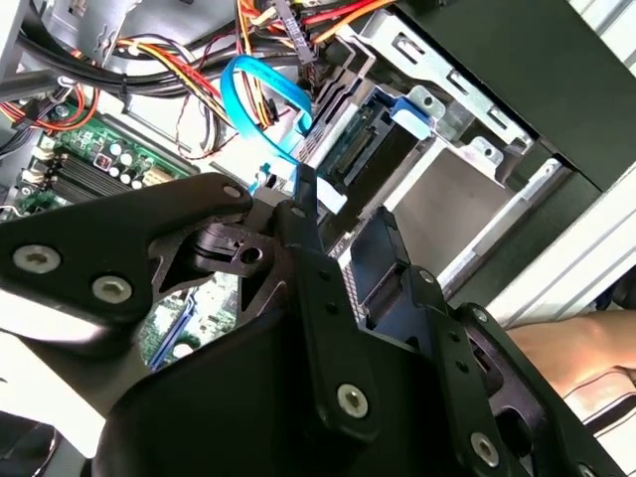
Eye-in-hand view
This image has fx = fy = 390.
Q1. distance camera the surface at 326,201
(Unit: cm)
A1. 16.3 centimetres

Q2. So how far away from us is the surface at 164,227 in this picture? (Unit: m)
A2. 0.084 metres

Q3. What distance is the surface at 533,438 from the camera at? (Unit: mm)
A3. 88 millimetres

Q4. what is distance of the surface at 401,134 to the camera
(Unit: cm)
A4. 16.7 centimetres

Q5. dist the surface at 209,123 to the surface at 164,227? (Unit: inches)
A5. 8.3 inches

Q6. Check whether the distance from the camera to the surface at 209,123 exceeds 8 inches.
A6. yep

